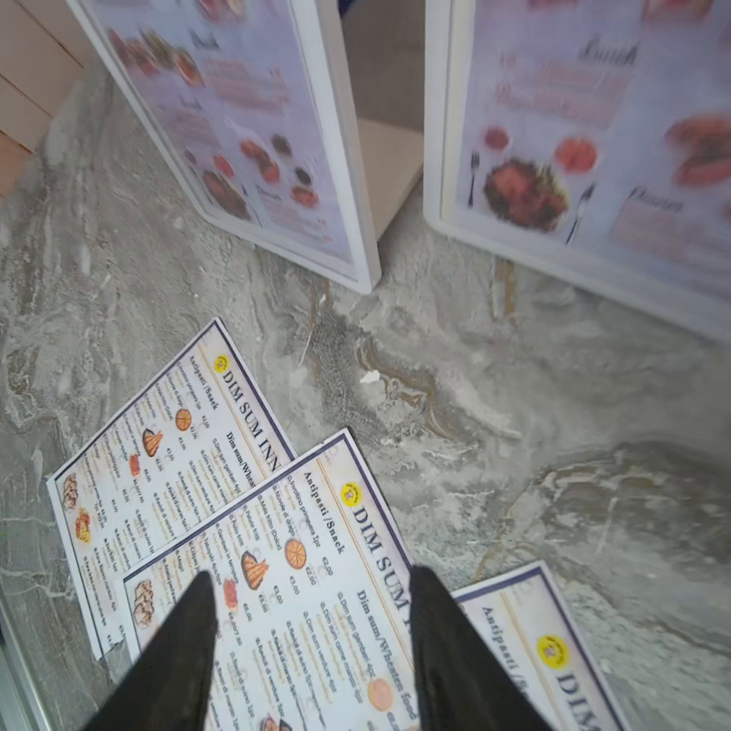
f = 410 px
The menu holder @ (675, 153) lies roughly 190 millimetres from the fingertips.
Looking down the gripper's axis, the fingertips are behind the sheet @ (184, 450) by 180 millimetres.
Measured left/right from the fingertips, the sheet @ (184, 450) sits 100 millimetres to the left.
